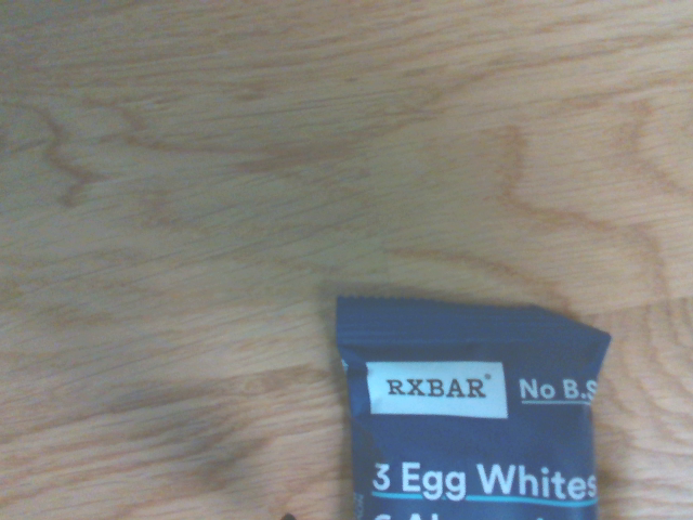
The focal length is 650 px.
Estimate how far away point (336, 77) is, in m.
0.19
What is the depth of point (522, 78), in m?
0.19
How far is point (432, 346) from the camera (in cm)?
17.3
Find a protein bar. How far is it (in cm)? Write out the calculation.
Location: (476, 421)
Edges: (350, 407), (591, 417)
Size in the image = √((591 − 350)² + (417 − 407)²) = 241 px
Physical size ≈ 6.3 cm
Distance from the camera = focal length × physical size / size in the image = 650 × 6.3 / 241 = 17.0 cm
